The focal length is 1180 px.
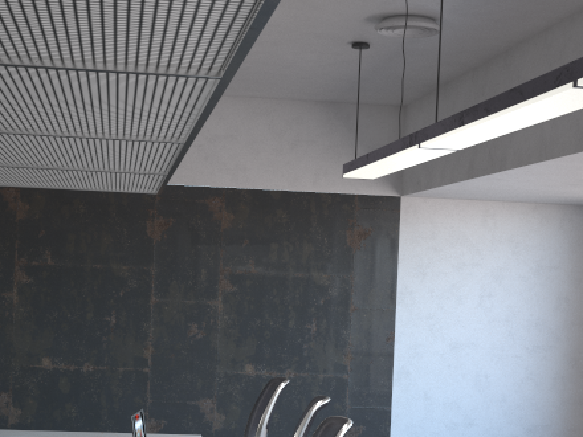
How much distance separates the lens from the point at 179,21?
2.49 m

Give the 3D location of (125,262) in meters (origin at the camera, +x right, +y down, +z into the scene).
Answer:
(-1.47, 0.39, 10.33)

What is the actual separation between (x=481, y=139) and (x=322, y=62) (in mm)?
3386

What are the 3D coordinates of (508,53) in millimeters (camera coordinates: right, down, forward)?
(1442, -1095, 7985)

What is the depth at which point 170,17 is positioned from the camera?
246cm

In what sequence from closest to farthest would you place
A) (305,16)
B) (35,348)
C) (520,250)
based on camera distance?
(305,16), (35,348), (520,250)

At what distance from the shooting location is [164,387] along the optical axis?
10339 mm

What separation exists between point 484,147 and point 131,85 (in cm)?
532

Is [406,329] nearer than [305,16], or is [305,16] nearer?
[305,16]

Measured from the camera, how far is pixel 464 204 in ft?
35.5

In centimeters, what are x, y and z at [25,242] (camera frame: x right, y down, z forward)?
(-233, 21, 1021)

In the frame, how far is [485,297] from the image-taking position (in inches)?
426

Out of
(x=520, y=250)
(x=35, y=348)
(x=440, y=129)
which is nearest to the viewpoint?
(x=440, y=129)

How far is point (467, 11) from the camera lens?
690 centimetres

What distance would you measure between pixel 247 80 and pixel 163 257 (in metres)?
1.83

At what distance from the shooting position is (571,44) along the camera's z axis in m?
6.87

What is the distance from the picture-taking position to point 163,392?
10331 mm

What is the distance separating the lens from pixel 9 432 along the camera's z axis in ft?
23.2

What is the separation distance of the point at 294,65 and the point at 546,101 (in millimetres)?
4734

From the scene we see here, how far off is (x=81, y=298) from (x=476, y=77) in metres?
3.96

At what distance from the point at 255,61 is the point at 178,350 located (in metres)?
2.92

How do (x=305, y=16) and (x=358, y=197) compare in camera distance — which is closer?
(x=305, y=16)

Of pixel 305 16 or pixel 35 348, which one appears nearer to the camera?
pixel 305 16
